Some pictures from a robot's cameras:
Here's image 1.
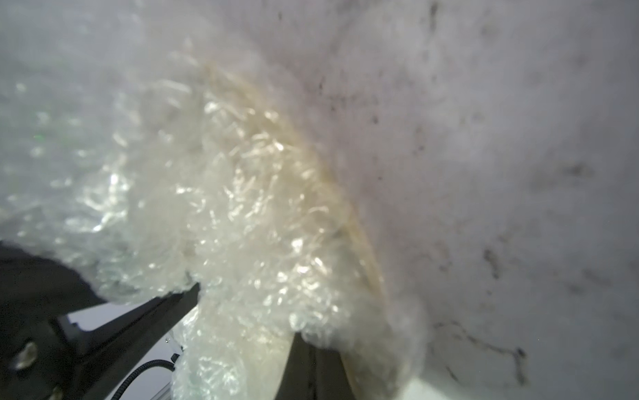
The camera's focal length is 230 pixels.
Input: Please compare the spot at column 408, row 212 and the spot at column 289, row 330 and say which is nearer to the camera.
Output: the spot at column 408, row 212
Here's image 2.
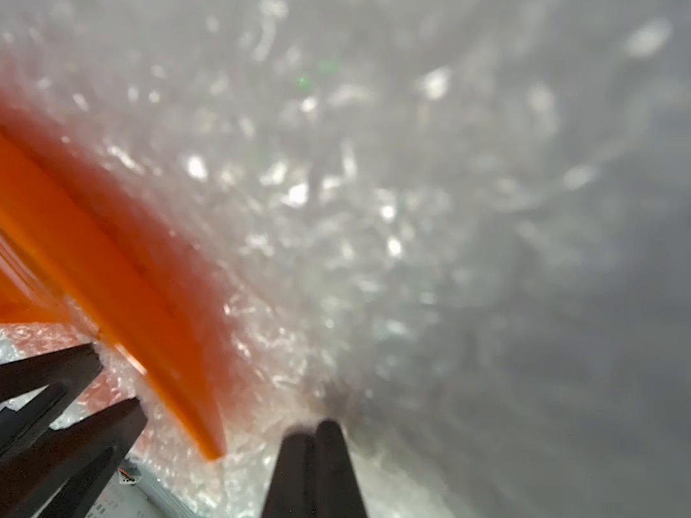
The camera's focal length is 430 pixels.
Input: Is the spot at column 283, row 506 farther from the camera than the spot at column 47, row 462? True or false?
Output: false
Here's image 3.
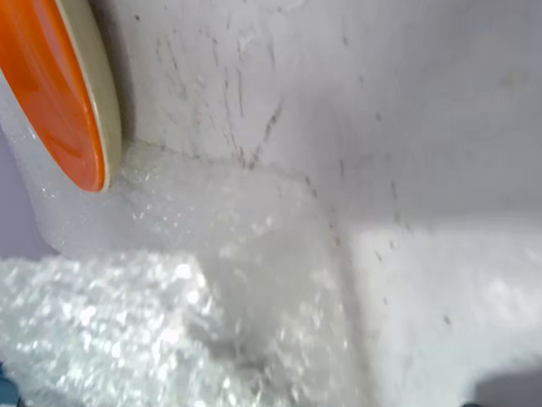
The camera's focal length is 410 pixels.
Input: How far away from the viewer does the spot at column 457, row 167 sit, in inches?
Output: approx. 2.8 in
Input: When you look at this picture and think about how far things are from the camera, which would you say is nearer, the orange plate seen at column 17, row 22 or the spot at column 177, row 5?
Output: the spot at column 177, row 5
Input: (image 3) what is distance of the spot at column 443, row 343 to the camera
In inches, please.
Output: approx. 3.6 in
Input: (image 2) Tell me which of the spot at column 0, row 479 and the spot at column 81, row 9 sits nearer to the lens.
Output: the spot at column 81, row 9
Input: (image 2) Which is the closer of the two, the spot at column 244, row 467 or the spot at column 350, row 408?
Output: the spot at column 350, row 408
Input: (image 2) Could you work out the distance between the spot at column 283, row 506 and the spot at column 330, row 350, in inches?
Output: approx. 1.1 in
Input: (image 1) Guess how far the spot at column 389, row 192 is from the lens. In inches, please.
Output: approx. 2.5 in
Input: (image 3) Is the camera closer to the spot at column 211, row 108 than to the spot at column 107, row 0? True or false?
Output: true
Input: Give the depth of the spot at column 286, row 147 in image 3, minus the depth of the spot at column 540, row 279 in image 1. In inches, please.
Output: 2.5 in
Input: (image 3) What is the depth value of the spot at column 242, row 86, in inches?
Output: approx. 4.8 in
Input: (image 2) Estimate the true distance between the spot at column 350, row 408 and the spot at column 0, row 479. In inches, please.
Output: approx. 3.8 in
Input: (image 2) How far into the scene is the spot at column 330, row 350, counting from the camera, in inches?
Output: approx. 3.6 in
